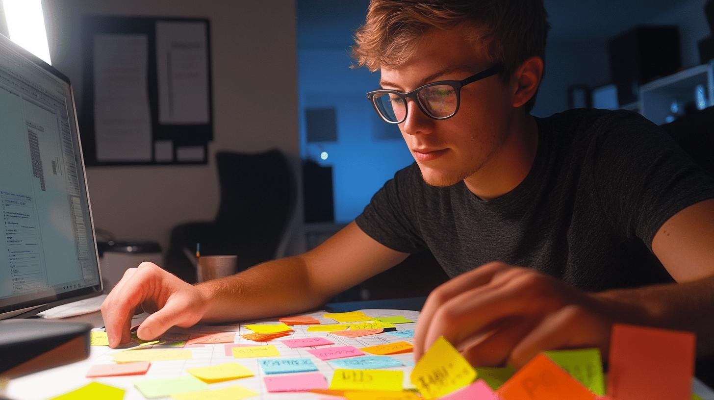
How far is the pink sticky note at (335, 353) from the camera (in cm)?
72.5
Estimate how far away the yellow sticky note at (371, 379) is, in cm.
57.3
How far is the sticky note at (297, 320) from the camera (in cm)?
101.3
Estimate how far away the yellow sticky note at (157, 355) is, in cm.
73.9
